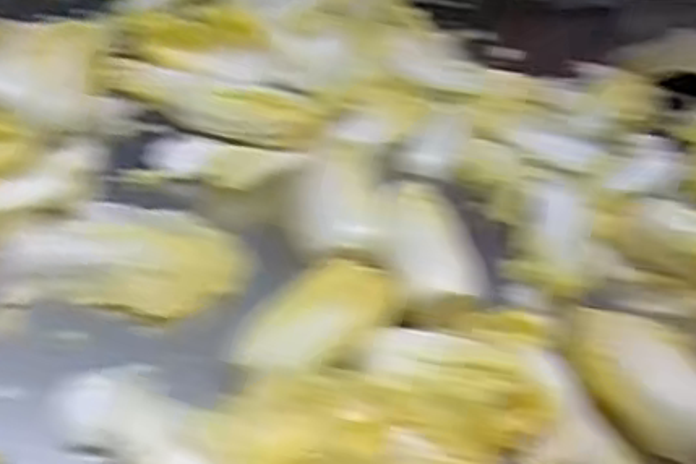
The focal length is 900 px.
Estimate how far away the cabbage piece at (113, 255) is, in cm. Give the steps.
Opposite edges: (6, 244), (251, 275)
True span ≈ 17.1 cm
Span in the image = sqrt((251 - 6)^2 + (275 - 244)^2) = 247 px
Depth = focal length * true span / span in the image = 900 * 17.1 / 247 = 62.3 cm
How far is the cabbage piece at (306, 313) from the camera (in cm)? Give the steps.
Opposite edges: (237, 364), (385, 270)
True span ≈ 11.2 cm
Span in the image = sqrt((385 - 237)^2 + (364 - 270)^2) = 175 px
Depth = focal length * true span / span in the image = 900 * 11.2 / 175 = 57.6 cm
